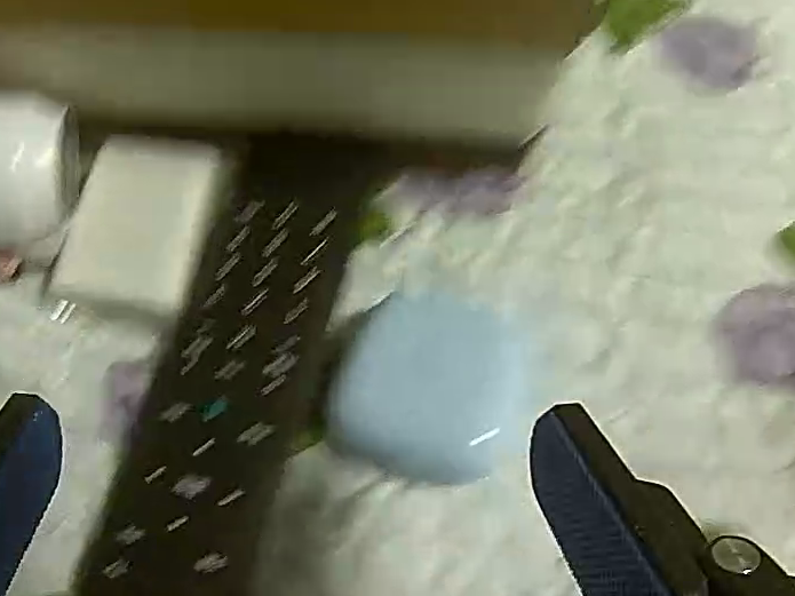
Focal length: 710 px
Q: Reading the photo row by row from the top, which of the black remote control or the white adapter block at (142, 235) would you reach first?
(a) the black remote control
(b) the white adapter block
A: (b)
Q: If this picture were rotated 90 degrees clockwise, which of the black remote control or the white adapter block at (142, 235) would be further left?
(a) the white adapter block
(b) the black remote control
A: (b)
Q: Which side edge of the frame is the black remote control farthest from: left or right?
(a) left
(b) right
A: (b)
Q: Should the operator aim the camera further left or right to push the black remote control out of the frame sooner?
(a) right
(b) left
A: (a)
